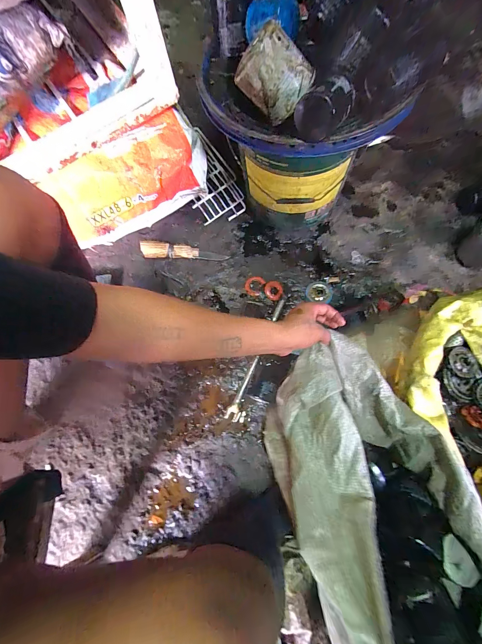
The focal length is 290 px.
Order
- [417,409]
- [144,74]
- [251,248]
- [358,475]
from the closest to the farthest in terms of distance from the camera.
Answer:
1. [358,475]
2. [417,409]
3. [144,74]
4. [251,248]

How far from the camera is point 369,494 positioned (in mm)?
415

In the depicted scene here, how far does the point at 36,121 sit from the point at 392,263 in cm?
86.5

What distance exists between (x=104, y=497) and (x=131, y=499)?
0.06m

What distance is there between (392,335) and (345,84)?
1.470ft

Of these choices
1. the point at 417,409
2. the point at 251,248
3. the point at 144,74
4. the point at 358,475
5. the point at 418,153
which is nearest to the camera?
the point at 358,475

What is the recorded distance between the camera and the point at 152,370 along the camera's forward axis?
2.362 feet

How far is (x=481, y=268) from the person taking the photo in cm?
72.1

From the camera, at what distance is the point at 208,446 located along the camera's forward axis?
0.66 metres

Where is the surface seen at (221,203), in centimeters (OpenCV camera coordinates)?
(-5.7, -34.2, 83.7)

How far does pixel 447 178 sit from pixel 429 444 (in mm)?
775

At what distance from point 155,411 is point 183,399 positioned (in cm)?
7.1

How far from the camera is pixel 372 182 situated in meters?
0.82

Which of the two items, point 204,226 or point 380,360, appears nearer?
point 380,360

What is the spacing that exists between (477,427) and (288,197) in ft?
2.01

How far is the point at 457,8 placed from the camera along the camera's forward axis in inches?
35.45

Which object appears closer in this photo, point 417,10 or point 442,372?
point 417,10

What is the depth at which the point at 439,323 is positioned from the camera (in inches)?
19.68

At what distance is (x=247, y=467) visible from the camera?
0.64 metres

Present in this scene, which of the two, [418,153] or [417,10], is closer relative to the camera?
[417,10]

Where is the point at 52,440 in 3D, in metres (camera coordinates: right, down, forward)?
(-0.437, 0.273, 0.668)

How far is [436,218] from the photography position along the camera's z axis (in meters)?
0.78

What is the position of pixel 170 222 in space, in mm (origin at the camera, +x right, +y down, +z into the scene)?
(-205, -289, 841)
